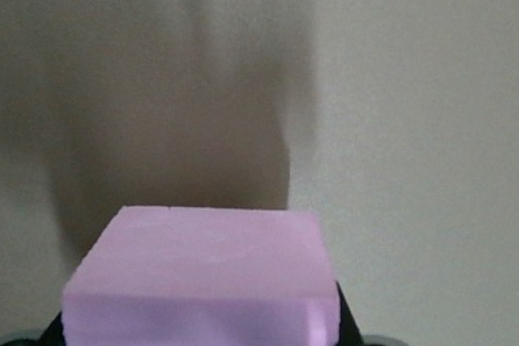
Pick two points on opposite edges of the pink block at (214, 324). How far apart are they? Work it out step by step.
Physical size ≈ 6.1 cm
Opposite edges: (64, 324), (337, 324)
Size in the image = 337 - 64 = 273 px
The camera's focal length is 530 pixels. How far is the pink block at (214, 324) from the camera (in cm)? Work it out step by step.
Distance = focal length · physical size / size in the image = 530 · 6.1 / 273 = 11.8 cm
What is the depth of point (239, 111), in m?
0.181
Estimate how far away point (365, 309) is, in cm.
21.3
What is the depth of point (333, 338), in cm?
11.9
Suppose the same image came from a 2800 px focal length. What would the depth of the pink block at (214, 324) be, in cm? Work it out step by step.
Distance = focal length · physical size / size in the image = 2800 · 6.1 / 273 = 62.6 cm
